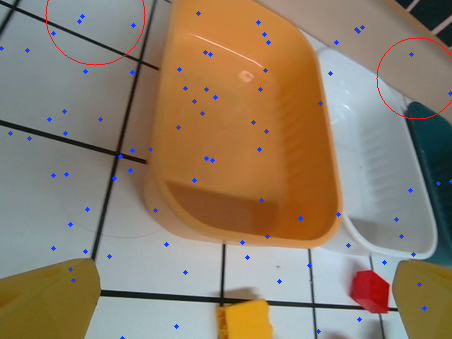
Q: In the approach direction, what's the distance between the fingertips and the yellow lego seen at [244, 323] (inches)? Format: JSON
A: {"answer_in": 3.1}
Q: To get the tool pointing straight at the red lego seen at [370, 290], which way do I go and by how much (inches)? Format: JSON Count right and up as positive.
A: {"right_in": 5.0, "up_in": -6.9}
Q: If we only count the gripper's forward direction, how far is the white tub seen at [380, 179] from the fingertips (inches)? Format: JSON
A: {"answer_in": 11.3}
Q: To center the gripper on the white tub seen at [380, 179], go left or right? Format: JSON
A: {"answer": "right"}
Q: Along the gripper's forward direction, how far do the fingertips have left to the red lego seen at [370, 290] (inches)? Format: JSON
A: {"answer_in": 5.7}
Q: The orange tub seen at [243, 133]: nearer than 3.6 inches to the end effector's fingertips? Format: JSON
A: {"answer": false}
